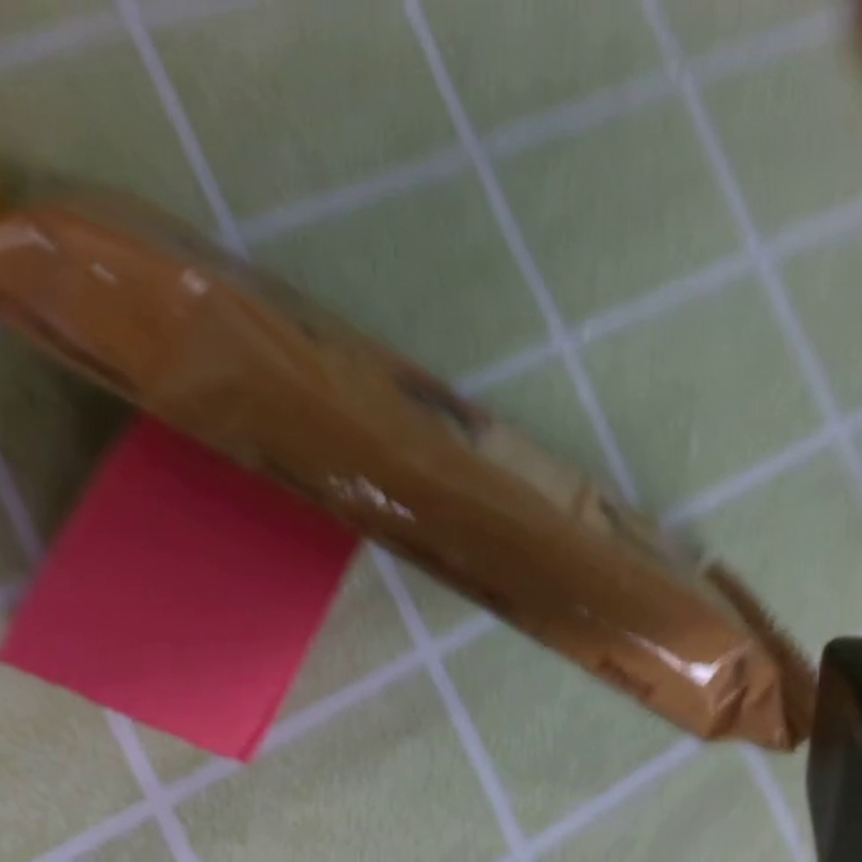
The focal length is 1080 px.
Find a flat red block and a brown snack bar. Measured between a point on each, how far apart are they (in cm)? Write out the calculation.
Flat red block: pixel (182, 584), depth: about 13.8 cm
Brown snack bar: pixel (379, 467), depth: about 13.6 cm
Offset across the image: about 2.9 cm
Depth offset = 13.8 - 13.6 = 0.2 cm
Total distance = sqrt(offset across the image^2 + depth offset^2) = sqrt(2.9^2 + 0.2^2) = 2.9 cm
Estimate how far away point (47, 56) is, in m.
0.178
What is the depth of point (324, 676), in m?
0.180
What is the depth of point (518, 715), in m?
0.191
